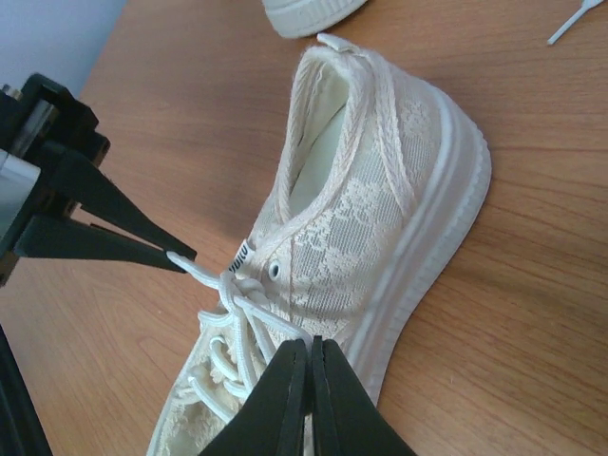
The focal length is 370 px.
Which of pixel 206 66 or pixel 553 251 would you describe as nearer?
pixel 553 251

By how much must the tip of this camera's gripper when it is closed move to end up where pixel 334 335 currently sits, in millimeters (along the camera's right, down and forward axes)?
(10, 6, 40)

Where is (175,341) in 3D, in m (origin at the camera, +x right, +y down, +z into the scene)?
(-0.093, 0.082, 0.265)

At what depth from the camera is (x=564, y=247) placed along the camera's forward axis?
0.478ft

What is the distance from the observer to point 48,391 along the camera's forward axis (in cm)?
34.8

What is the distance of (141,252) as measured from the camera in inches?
7.46

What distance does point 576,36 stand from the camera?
169mm

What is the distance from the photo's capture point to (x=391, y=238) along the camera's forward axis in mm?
134

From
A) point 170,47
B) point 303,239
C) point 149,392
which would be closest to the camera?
point 303,239

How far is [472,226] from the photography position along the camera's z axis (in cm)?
16.9

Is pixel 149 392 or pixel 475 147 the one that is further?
pixel 149 392

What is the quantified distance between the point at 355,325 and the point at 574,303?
3.25 inches

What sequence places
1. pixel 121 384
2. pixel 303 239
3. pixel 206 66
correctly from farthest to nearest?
pixel 206 66
pixel 121 384
pixel 303 239

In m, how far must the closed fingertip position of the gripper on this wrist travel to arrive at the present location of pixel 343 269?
0.04

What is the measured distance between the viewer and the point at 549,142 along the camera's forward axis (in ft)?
0.53

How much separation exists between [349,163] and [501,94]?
4.29 inches

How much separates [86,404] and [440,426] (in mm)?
289

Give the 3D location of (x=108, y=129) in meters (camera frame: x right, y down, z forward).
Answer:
(-0.250, -0.125, 0.472)

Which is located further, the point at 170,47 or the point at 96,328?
the point at 170,47

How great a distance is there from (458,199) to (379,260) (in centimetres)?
4.5

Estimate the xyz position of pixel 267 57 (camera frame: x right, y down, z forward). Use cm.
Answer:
(-3.1, -14.3, 31.2)

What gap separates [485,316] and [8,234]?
0.20 meters

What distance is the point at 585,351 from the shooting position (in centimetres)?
13.2

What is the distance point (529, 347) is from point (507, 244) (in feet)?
0.14

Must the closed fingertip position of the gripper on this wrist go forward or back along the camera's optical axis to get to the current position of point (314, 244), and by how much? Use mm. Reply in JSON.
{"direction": "forward", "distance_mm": 34}

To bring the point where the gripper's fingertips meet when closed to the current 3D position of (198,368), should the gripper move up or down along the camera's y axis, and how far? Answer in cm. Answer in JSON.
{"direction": "down", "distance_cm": 2.5}

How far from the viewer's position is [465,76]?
196mm
